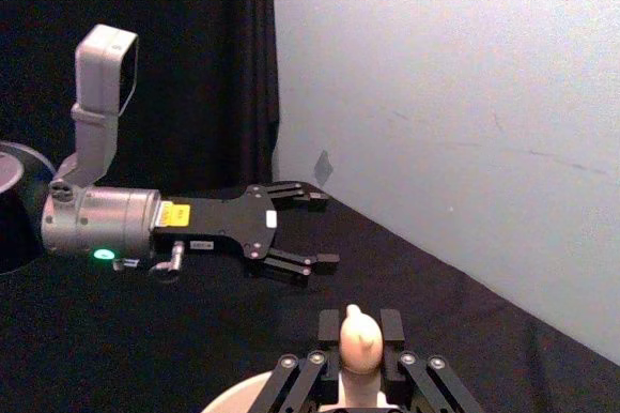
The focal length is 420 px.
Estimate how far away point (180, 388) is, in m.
0.347
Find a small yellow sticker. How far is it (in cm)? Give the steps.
Position in the image: (174, 213)
Edge pixels: (161, 213), (189, 213)
Apparent size = 189 − 161 = 28 px
True size ≈ 2.2 cm
Depth = focal length × true size ÷ apparent size = 420 × 2.2 ÷ 28 = 33.0 cm
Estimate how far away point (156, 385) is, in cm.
34.9
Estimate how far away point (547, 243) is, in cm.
46.0
